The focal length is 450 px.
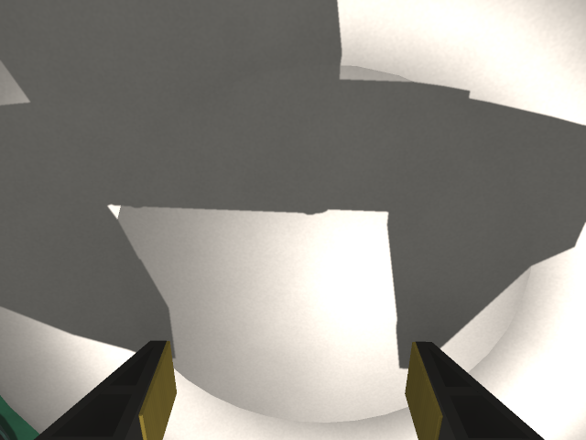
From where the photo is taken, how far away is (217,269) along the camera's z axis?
0.115 metres

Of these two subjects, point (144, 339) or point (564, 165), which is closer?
point (564, 165)

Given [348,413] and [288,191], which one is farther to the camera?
[348,413]

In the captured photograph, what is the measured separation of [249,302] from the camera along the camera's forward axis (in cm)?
11.9

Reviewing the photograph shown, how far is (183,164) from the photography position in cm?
10.3

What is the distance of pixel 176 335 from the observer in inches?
4.92

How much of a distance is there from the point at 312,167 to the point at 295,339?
0.163ft

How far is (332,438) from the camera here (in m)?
0.138

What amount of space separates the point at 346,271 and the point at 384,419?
0.053m

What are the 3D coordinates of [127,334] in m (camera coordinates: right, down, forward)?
(-0.045, 0.031, 0.123)

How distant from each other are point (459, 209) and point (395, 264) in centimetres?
2.0

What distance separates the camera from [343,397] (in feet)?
0.436

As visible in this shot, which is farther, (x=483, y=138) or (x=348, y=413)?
(x=348, y=413)

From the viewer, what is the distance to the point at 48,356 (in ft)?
0.392

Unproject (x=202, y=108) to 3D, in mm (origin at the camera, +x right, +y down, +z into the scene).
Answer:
(-19, -24, 97)

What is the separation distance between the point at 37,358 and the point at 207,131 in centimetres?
7.7

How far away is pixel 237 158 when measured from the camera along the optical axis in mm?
102
